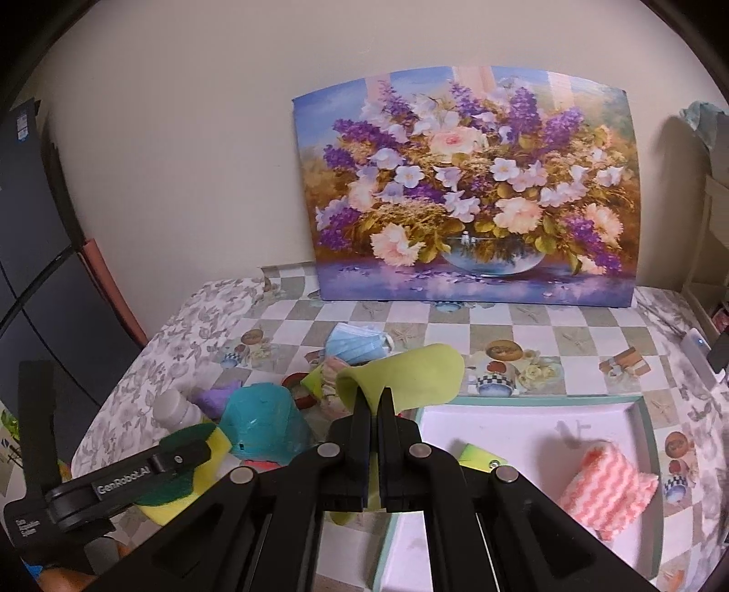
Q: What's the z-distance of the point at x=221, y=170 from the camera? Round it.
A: I'd estimate 0.53 meters.
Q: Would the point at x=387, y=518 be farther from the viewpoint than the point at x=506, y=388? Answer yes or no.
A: no
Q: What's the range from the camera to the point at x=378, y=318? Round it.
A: The point at x=378, y=318 sits about 0.47 meters away.
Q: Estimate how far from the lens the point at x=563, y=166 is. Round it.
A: I'd estimate 0.30 meters.
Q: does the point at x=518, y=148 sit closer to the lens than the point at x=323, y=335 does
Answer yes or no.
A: yes
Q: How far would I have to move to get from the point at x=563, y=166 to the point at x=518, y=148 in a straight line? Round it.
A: I get 0.08 meters.
